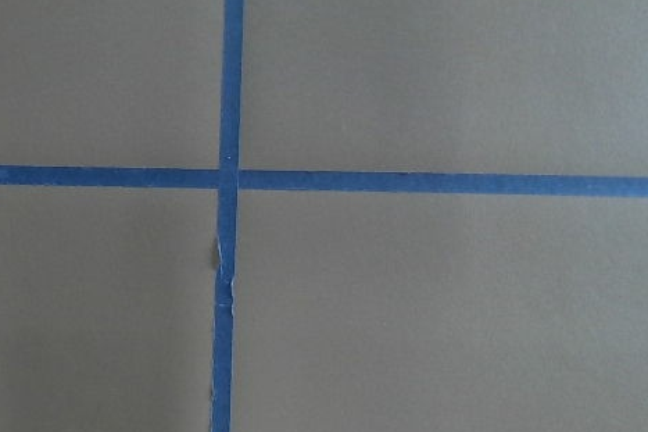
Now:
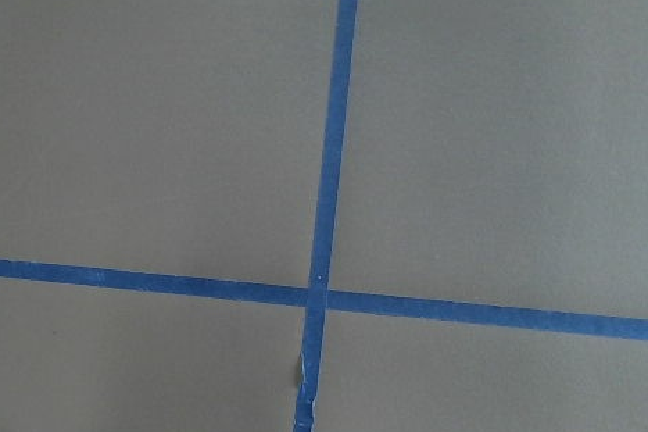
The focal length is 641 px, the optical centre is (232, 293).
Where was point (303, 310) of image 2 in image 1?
[215, 192]
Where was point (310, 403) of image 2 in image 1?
[228, 283]
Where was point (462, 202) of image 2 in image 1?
[365, 71]
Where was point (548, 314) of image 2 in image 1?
[452, 177]
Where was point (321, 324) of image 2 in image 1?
[234, 204]
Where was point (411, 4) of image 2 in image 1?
out of view
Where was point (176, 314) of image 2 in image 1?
[87, 206]
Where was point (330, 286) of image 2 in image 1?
[241, 166]
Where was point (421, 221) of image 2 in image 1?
[325, 93]
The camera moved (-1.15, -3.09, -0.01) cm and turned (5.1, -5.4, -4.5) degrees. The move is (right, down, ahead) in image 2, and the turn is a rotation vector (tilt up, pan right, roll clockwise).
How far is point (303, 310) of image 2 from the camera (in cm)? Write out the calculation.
Same point in image 1: (215, 192)
Lens distortion: small
Corrected for the turn = (215, 192) rotated by (-5.1, 5.4, 4.5) degrees = (281, 251)
Shift in y = 251 - 310 = -59 px
Pixels from centre = 251 - 293 = -42 px
Depth = (focal length * move down - pixels from centre * move ahead) / shift = (641 * (-3.09) - (-42) * (-0.01)) / (-59) = (-1980.69 - 0.42) / (-59) = -1981.11 / (-59) = 33.6 cm
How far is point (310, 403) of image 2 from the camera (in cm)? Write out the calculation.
Same point in image 1: (228, 283)
Lens distortion: small
Corrected for the turn = (228, 283) rotated by (-5.1, 5.4, 4.5) degrees = (287, 342)
Shift in y = 342 - 403 = -61 px
Pixels from centre = 342 - 293 = 49 px
Depth = (focal length * move down - pixels from centre * move ahead) / shift = (641 * (-3.09) - 49 * (-0.01)) / (-61) = (-1980.69 - (-0.49)) / (-61) = -1980.2 / (-61) = 32.5 cm
